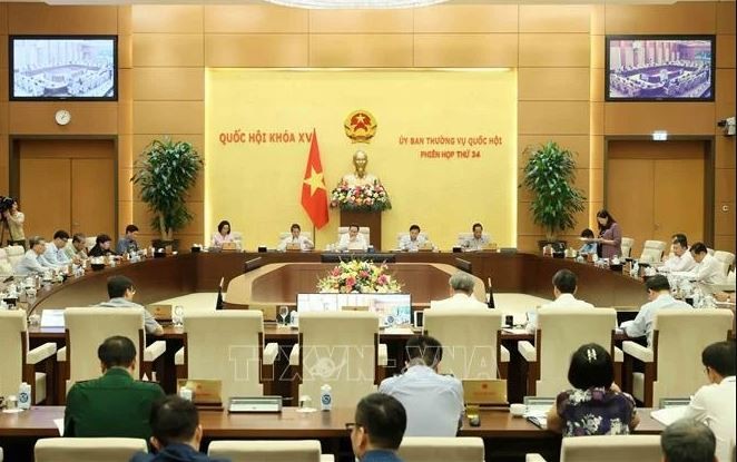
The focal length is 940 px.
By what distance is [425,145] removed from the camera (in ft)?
48.1

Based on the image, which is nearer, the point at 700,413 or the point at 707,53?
the point at 700,413

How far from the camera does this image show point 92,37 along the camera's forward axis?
1457 cm

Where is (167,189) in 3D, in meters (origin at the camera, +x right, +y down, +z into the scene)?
(-2.96, -0.61, 13.82)

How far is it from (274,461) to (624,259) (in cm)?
852

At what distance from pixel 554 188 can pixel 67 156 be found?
773 centimetres

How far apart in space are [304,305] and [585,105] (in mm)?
9241

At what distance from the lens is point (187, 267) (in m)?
12.9

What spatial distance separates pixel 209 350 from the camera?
219 inches

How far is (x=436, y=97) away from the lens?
14625 millimetres

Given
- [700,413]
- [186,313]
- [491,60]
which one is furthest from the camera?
[491,60]

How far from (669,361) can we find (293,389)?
7.54 ft

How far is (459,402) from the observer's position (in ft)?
12.2

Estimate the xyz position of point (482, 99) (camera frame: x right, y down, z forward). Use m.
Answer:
(1.78, -2.05, 14.62)

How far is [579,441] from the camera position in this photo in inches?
116

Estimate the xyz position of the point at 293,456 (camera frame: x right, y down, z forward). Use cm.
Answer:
(-23, 69, 286)

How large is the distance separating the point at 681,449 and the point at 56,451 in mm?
1849

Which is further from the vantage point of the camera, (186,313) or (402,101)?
(402,101)

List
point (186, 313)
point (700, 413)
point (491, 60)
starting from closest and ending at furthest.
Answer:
point (700, 413), point (186, 313), point (491, 60)

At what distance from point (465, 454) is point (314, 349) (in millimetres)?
2621

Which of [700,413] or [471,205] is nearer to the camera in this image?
[700,413]

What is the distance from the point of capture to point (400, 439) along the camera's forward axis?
9.11 ft

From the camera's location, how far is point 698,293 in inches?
289
